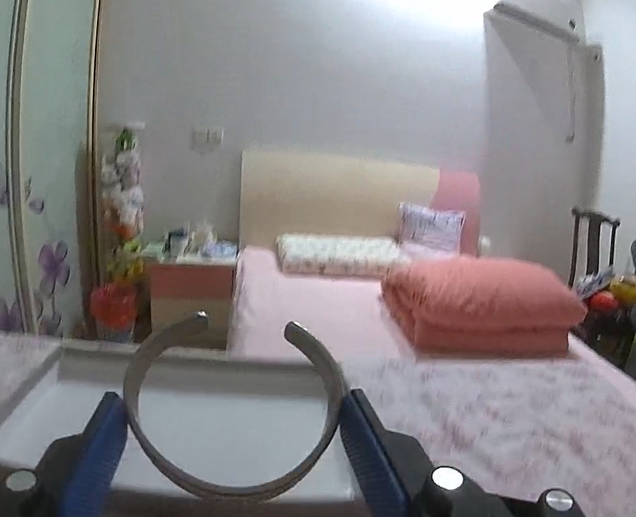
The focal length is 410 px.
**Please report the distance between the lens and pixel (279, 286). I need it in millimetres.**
1765 mm

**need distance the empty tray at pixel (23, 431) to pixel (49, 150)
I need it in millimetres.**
1742 mm

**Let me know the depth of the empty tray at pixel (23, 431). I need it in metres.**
0.287 m

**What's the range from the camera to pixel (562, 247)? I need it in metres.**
2.759 m

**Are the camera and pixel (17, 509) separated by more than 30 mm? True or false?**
true

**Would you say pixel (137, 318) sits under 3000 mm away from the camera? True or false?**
true

